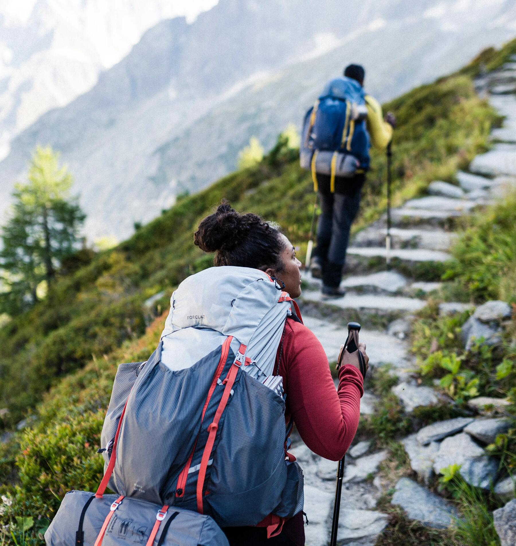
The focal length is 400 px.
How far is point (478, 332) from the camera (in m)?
3.36
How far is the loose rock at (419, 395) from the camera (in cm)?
313.5
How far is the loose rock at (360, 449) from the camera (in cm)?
303.1
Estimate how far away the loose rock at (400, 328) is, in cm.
438.3
